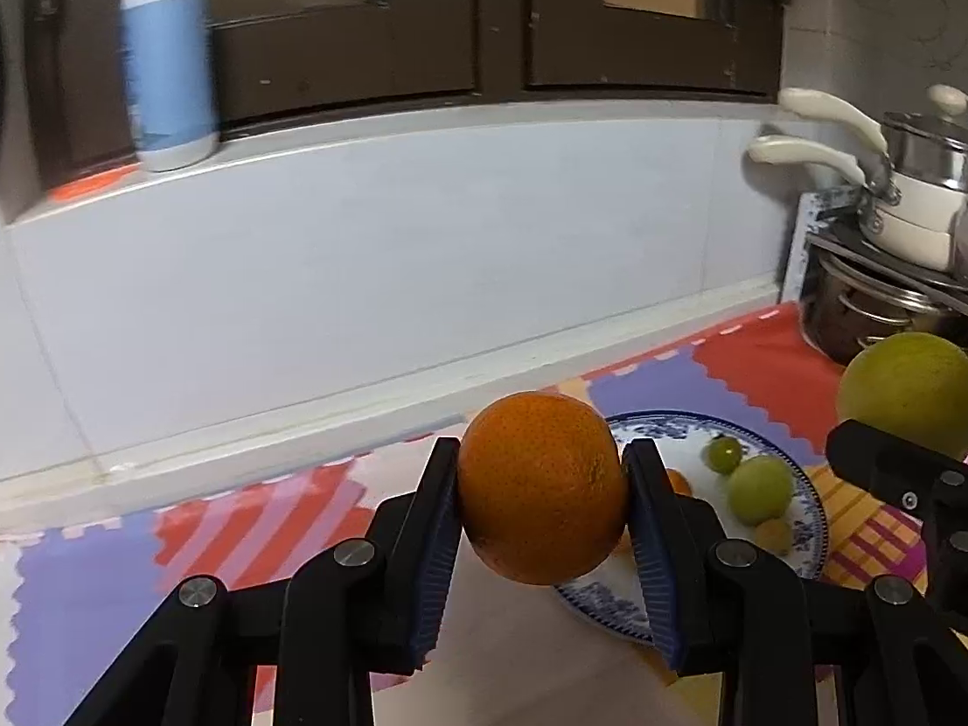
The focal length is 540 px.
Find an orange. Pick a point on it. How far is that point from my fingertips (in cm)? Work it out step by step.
Where the fingertips would meet: pixel (543, 456), depth ≈ 13.1 cm
Orange: pixel (542, 485), depth ≈ 9.3 cm
Forward = object depth - fingertip depth = 9.3 - 13.1 = -3.8 cm
Right of the fingertips ≈ 0.0 cm
Down from the fingertips ≈ -0.5 cm
Straight-line distance = sqrt(forward^2 + right^2 + down^2) = sqrt((-3.8)^2 + 0.0^2 + (-0.5)^2) = 3.8 cm
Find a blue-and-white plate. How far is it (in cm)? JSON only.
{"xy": [605, 596], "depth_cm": 29.2}
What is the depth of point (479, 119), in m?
0.372
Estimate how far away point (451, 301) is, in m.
0.407
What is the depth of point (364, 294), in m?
0.366
